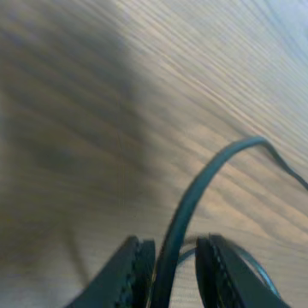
In camera coordinates, the spot at pixel x=150, y=19 has a depth of 187mm.
Depth comparison of the spot at pixel x=206, y=131 and the spot at pixel x=16, y=84: the farther is the spot at pixel x=206, y=131.
Relative to the camera, the spot at pixel x=268, y=97 sits at a depth of 250mm.
Relative to the camera, the spot at pixel x=14, y=46 sits at a depth of 136mm.
Measured from the camera, the spot at pixel x=69, y=99 is 148mm away.
The segment joining the spot at pixel x=69, y=99 and the spot at pixel x=14, y=46 has a length of 35mm.
From the viewpoint of this photo, the spot at pixel x=224, y=75 is 221mm away.
